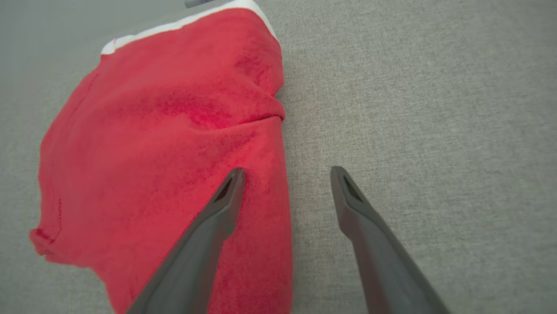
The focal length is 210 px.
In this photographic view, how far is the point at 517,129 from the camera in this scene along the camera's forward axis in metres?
0.119

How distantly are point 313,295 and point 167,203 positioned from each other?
0.090 meters

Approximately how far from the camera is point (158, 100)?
114 millimetres

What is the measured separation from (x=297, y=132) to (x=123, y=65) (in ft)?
0.391

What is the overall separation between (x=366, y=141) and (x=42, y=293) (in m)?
0.242

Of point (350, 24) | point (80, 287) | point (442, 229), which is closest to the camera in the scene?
point (442, 229)

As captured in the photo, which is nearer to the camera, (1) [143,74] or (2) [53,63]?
(1) [143,74]

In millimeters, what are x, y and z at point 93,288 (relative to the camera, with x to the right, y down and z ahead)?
(-119, 85, 132)

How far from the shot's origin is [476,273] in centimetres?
10.1

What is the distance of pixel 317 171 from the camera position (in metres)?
0.131

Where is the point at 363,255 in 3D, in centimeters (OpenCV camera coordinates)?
(2.9, 3.3, 7.2)

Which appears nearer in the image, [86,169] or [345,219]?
[345,219]

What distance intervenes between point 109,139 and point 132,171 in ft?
0.081

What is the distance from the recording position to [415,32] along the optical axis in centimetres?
15.6

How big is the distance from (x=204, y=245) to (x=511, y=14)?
25.4 cm

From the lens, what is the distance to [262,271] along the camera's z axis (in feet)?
0.333

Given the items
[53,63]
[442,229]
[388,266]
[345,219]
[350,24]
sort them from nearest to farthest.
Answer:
[388,266]
[345,219]
[442,229]
[350,24]
[53,63]

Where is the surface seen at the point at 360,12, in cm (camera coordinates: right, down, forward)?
(6.8, -11.8, 17.3)

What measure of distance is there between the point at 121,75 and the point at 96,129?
0.037m

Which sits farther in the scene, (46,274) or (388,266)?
(46,274)

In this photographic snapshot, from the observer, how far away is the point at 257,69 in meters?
0.119

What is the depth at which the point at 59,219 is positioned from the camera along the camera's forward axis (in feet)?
0.394

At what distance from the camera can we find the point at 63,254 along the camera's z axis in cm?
11.9
